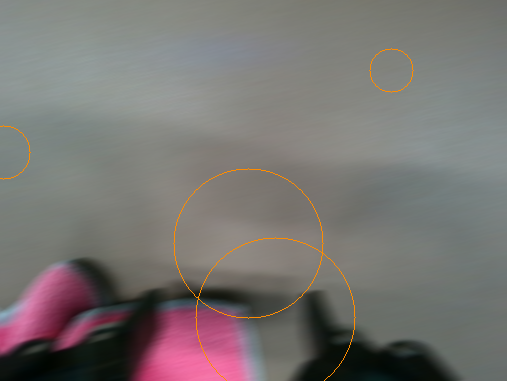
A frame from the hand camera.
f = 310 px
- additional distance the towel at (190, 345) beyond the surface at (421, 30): 2.4 cm
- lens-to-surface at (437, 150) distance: 15.3 cm
